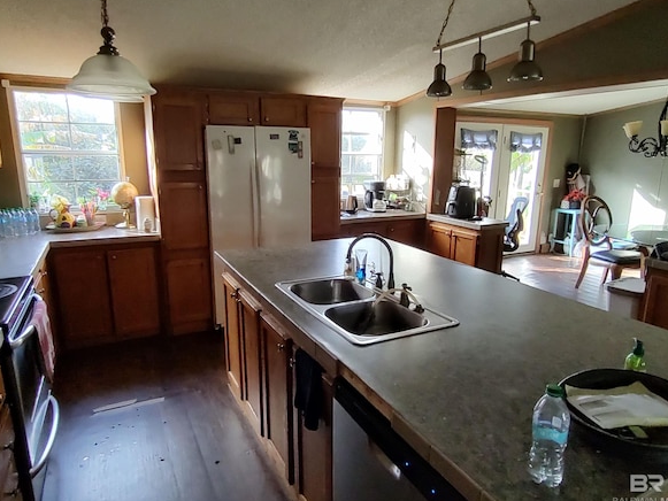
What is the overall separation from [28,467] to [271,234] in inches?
93.8

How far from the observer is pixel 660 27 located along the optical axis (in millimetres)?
2834

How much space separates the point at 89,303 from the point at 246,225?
133 centimetres

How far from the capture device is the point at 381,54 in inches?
140

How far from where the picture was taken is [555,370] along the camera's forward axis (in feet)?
4.15

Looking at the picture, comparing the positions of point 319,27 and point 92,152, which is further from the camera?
point 92,152

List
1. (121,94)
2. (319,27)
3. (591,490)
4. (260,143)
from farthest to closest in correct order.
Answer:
1. (260,143)
2. (319,27)
3. (121,94)
4. (591,490)

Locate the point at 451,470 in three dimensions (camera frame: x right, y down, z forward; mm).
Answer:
(236, 442, 892)

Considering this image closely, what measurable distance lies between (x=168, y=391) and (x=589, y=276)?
5170 mm

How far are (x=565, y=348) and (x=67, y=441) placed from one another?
245 centimetres

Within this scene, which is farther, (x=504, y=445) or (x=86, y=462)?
(x=86, y=462)

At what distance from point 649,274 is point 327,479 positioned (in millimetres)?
2592

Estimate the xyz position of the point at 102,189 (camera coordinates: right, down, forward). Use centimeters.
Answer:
(-201, -54, 389)

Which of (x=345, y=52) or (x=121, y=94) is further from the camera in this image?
(x=345, y=52)

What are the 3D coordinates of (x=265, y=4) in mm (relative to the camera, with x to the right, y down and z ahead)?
(-400, -1434, 2587)

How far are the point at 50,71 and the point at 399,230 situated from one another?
332 cm

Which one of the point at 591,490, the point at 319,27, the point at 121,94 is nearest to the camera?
the point at 591,490

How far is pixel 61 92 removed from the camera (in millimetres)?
3566

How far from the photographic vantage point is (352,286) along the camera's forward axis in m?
2.14

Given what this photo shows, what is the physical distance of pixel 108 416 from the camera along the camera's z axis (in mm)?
2597

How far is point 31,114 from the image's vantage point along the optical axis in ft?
11.7

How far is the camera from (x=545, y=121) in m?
6.39

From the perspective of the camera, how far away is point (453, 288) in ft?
6.68
